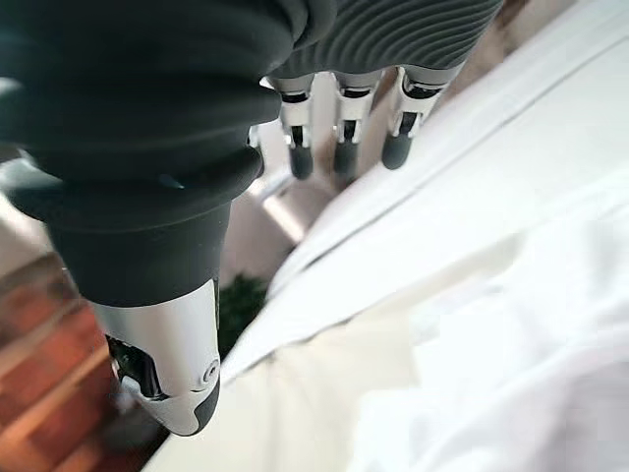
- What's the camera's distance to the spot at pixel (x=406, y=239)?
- 56.6 centimetres
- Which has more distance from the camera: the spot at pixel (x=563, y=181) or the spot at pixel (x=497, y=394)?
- The spot at pixel (x=563, y=181)
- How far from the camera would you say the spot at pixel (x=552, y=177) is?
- 38.3 centimetres
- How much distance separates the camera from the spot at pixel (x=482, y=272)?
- 34.9 centimetres
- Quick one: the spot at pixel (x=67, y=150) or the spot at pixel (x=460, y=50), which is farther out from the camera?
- The spot at pixel (x=460, y=50)
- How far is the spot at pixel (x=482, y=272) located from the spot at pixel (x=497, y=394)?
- 23.9 centimetres
